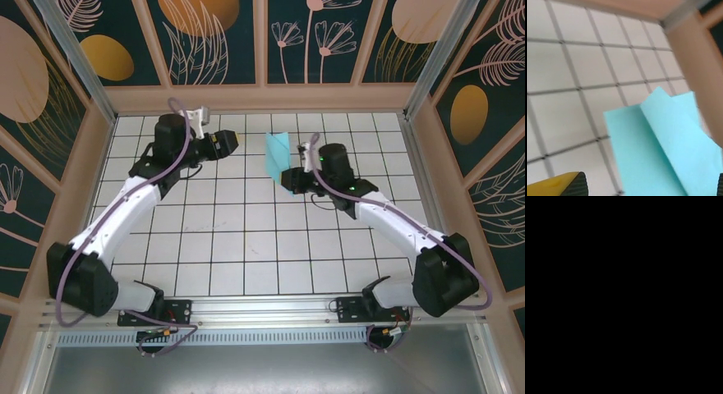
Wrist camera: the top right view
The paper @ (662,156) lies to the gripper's right.
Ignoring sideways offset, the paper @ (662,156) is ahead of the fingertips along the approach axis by 11 cm.
